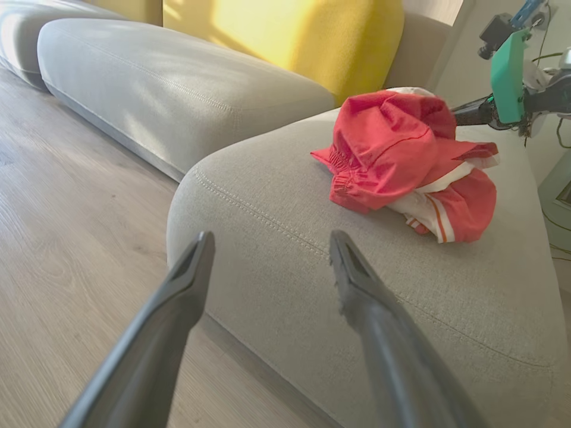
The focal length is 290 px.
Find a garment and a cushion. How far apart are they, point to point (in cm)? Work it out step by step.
Garment: at (401, 165), depth: about 29.8 cm
Cushion: at (475, 289), depth: about 30.0 cm
Offset across the image: about 15.2 cm
Depth offset = 30.0 - 29.8 = 0.2 cm
Straight-line distance = sqrt(offset across the image^2 + depth offset^2) = sqrt(15.2^2 + 0.2^2) = 15.2 cm
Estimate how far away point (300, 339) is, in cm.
36.0
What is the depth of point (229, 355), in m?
0.536
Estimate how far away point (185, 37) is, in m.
1.065
